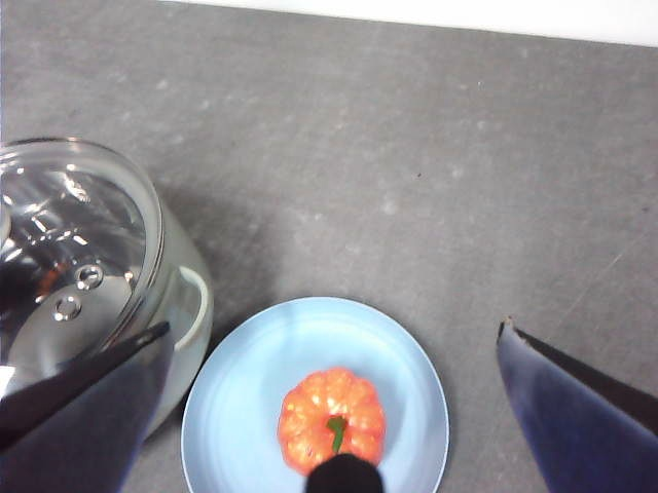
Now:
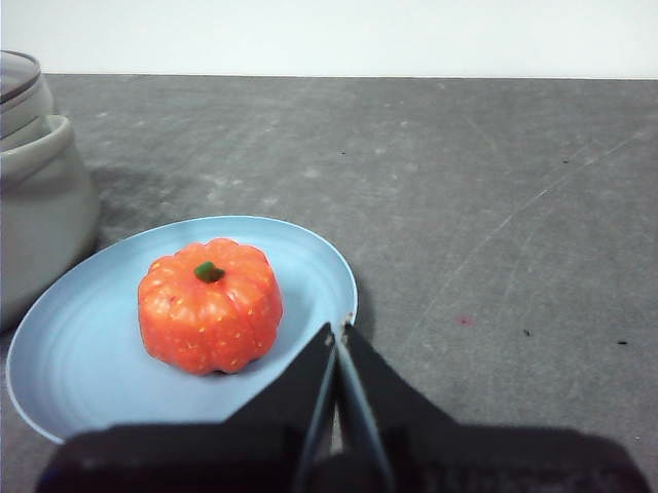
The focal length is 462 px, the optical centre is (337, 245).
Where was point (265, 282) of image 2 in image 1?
[378, 428]
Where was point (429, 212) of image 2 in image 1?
[505, 279]
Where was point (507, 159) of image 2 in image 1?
[587, 200]
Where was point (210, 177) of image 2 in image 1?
[291, 206]
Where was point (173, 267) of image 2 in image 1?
[306, 413]
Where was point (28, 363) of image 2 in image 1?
[196, 463]
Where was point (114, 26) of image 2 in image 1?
out of view
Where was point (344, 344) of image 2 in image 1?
on the gripper
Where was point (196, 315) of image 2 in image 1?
hidden
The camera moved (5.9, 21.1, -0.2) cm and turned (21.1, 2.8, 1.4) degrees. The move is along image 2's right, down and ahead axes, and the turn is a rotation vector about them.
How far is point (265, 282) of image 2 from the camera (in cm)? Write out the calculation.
Match in image 1: (378, 428)
Lens distortion: small
With the camera's turn undone = (378, 428) rotated by (-21.1, -2.8, -1.4) degrees = (371, 669)
Shift in y = 669 − 282 = 387 px
Pixels from centre = 669 − 245 = 424 px
Depth = (focal length × move down − pixels from centre × move ahead) ÷ shift = (462 × 21.1 − 424 × (-0.2)) ÷ 387 = (9748.2 − (-84.8)) ÷ 387 = 9833 ÷ 387 = 25.4 cm
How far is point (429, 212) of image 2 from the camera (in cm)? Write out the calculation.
Match in image 1: (505, 279)
Lens distortion: small
With the camera's turn undone = (505, 279) rotated by (-21.1, -2.8, -1.4) degrees = (498, 457)
Shift in y = 457 − 212 = 245 px
Pixels from centre = 457 − 245 = 212 px
Depth = (focal length × move down − pixels from centre × move ahead) ÷ shift = (462 × 21.1 − 212 × (-0.2)) ÷ 245 = (9748.2 − (-42.4)) ÷ 245 = 9790.6 ÷ 245 = 40.0 cm
